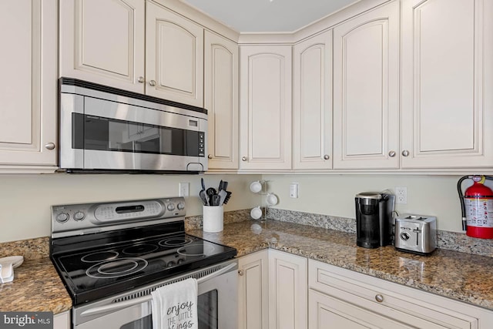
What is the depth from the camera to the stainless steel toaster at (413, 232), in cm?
144.1
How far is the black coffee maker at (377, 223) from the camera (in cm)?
156.7
